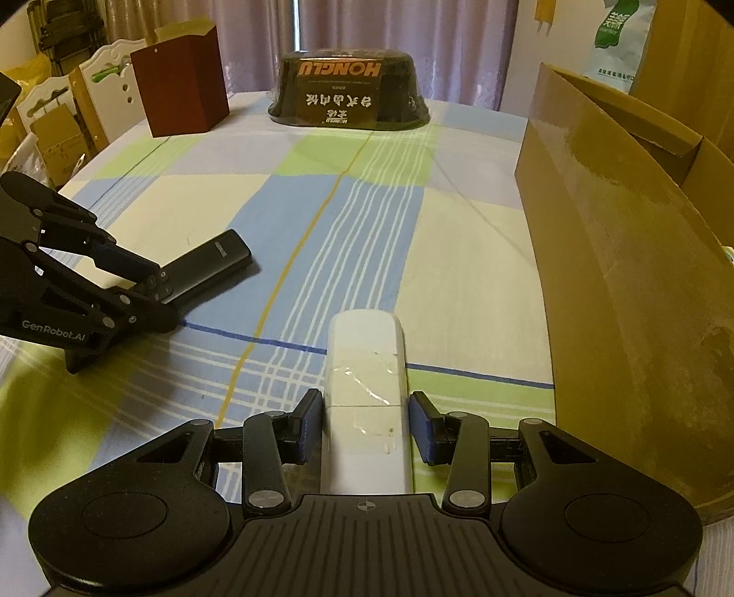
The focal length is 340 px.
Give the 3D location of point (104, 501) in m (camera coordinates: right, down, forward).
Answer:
(-0.050, 0.035, 0.044)

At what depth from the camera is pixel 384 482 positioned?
117mm

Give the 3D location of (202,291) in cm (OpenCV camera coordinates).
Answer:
(-10.9, -1.7, 21.0)

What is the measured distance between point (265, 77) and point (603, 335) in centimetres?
155.3

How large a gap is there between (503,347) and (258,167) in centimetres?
27.8

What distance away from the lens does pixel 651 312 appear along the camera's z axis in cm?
9.0

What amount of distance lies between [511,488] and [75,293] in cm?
22.0

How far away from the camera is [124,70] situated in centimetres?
67.5

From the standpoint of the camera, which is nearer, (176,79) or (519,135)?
(176,79)

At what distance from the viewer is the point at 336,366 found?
0.149m

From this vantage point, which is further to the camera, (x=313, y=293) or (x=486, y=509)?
(x=313, y=293)

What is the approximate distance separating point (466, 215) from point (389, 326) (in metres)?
0.144

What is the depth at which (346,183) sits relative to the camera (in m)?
0.286

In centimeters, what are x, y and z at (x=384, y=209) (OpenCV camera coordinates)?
(1.5, -8.7, 26.4)

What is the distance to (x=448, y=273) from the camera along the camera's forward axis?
222 millimetres

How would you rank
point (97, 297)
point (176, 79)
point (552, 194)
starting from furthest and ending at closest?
point (176, 79), point (552, 194), point (97, 297)

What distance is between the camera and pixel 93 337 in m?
0.125

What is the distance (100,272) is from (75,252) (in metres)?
0.074

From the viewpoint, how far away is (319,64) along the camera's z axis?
1.031 feet

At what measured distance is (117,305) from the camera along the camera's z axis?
0.458ft

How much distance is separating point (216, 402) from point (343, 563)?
14.4cm

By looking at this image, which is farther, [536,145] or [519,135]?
[519,135]

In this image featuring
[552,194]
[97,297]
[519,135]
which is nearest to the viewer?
[97,297]
